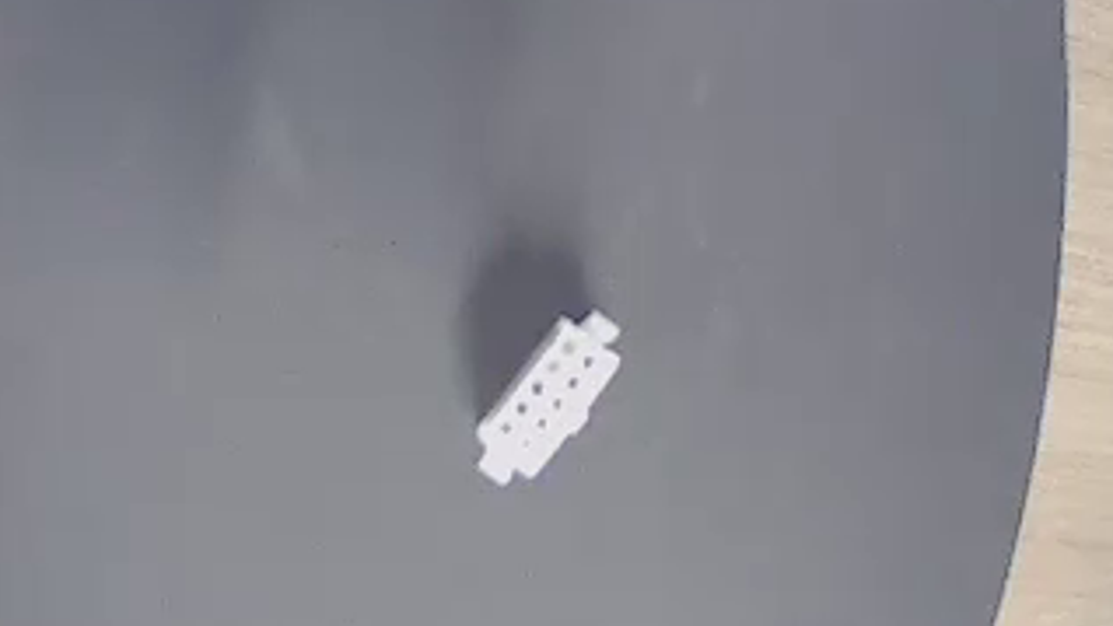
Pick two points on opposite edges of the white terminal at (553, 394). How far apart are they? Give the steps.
True size ≈ 3.2 cm
Endpoints: (490, 478), (610, 320)
Apparent size = √((610 - 490)² + (478 - 320)²) = 198 px
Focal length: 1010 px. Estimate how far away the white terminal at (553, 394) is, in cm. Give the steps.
Distance from the camera = focal length · true size / apparent size = 1010 · 3.2 / 198 = 16.3 cm
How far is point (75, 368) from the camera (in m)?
0.166
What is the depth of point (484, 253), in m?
0.173
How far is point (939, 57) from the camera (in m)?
0.183
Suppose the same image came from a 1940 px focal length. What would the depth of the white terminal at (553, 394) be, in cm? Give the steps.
Distance from the camera = focal length · true size / apparent size = 1940 · 3.2 / 198 = 31.4 cm
